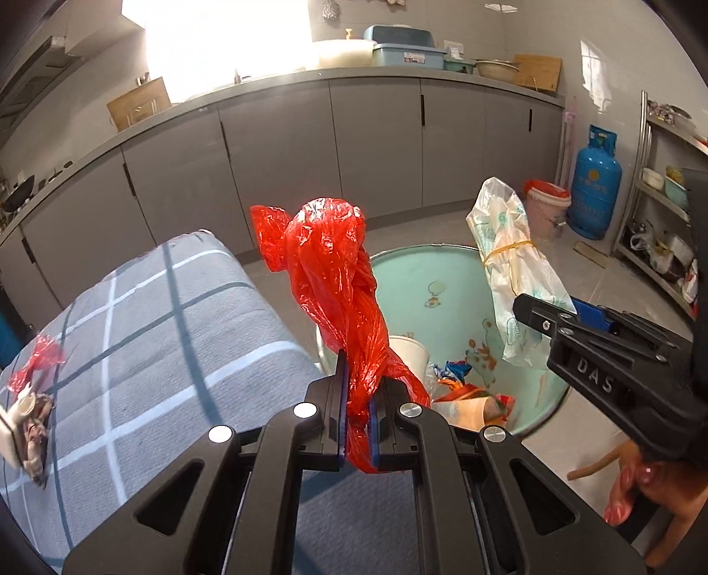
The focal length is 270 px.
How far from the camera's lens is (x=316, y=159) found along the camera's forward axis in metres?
1.00

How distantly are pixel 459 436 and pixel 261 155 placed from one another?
1.09 metres

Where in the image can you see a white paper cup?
(409, 354)

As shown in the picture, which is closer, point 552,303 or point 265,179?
point 552,303

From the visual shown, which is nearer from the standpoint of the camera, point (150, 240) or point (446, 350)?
point (446, 350)

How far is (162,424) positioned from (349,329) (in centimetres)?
16.5

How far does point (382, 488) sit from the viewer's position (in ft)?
0.37

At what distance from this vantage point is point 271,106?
2.661ft

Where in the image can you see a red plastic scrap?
(38,360)

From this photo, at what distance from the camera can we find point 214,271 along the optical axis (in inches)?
11.31

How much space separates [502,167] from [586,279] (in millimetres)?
803

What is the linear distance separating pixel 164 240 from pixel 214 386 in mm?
1097

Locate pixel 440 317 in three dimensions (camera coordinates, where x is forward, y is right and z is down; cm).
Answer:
(33.4, 10.9, 3.4)

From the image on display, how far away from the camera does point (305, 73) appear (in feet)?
2.49

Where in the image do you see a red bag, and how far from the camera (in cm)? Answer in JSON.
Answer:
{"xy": [336, 282], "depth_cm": 10.5}

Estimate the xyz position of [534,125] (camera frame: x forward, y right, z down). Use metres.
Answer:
(1.186, 1.120, -1.026)

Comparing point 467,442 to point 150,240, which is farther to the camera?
point 150,240

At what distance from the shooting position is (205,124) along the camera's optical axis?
0.76 metres

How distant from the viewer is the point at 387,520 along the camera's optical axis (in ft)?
0.32

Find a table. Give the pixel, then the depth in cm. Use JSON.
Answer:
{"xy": [177, 336], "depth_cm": 21.0}

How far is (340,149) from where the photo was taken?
3.314 feet
